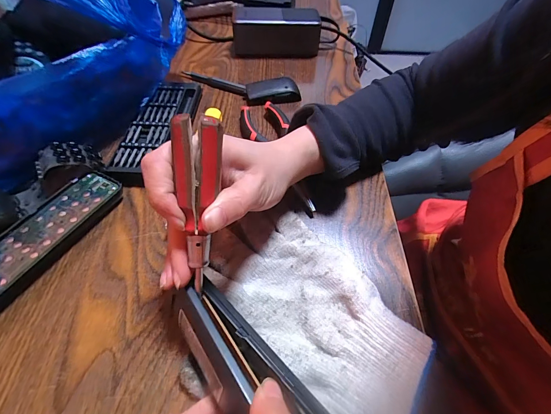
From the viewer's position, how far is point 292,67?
420 mm

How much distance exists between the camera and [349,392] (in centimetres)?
18.3

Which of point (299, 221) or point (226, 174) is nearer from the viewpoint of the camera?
point (226, 174)

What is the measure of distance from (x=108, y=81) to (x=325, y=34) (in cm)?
32.5

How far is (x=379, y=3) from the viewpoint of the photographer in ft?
4.619

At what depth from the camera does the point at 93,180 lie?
279mm

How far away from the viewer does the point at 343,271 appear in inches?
8.72

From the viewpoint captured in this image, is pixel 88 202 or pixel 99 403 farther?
pixel 88 202

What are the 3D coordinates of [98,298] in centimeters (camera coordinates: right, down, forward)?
(-13.2, 6.9, 23.0)

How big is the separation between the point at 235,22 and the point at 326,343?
411 millimetres

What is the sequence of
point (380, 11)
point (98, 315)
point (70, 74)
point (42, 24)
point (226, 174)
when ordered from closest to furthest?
point (226, 174), point (98, 315), point (70, 74), point (42, 24), point (380, 11)

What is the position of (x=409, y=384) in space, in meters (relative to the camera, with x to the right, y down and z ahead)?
(0.086, 0.112, 0.184)

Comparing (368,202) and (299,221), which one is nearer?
(299,221)

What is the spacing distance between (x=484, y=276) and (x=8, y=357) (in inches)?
13.95

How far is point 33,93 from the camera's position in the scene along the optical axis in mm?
255

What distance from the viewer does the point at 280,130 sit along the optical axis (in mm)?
328

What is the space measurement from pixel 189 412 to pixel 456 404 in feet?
0.966

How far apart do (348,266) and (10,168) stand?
30.6cm

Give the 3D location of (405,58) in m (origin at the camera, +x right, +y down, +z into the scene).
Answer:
(0.764, -0.868, 1.626)

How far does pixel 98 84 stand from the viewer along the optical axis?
284mm

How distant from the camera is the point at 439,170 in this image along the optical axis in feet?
1.688

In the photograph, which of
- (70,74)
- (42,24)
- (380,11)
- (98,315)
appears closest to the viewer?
(98,315)

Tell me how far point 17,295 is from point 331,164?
0.851 ft
